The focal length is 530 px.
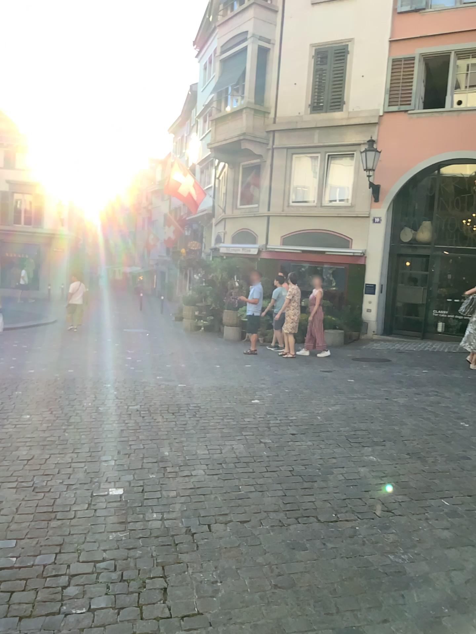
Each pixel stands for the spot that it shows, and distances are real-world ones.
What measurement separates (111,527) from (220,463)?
123 centimetres

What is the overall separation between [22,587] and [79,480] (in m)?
1.24

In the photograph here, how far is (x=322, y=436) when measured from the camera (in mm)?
4812

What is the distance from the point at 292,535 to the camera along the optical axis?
2.90m

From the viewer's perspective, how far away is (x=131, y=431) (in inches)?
185

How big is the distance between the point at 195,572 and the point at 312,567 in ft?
1.84

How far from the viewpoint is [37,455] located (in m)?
4.02

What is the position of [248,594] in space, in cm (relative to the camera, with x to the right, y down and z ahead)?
(5, 124, 232)

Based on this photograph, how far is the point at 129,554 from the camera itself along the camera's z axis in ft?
8.66

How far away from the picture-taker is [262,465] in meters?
4.00

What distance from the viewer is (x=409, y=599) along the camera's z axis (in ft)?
7.58

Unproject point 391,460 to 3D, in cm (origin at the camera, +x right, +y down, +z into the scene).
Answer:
(123, 120, 423)

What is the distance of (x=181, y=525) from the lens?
2.98 metres

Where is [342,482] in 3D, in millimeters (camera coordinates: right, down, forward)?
(734, 1208, 3711)

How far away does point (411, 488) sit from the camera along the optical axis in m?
3.66
